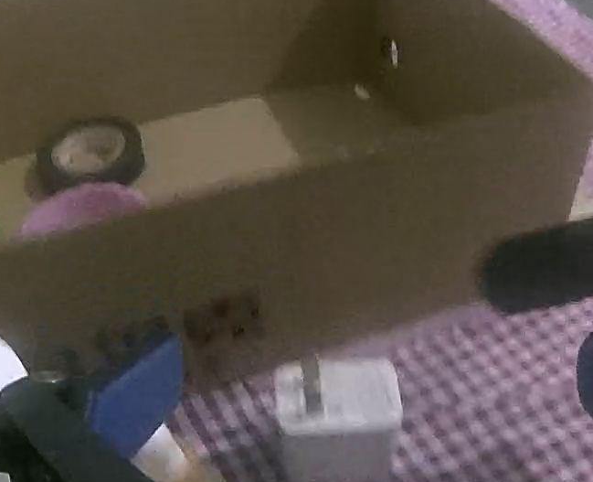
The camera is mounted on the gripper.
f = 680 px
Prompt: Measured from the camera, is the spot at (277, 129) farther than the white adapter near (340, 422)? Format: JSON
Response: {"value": true}

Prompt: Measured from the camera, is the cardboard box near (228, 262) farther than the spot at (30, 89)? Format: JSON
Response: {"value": false}

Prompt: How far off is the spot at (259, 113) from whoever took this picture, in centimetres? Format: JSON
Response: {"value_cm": 44.8}

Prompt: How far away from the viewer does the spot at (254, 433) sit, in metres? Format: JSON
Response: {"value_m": 0.285}

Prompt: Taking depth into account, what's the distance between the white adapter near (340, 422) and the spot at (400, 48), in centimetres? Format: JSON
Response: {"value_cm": 25.3}

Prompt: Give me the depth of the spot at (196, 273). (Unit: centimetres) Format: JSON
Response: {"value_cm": 24.8}

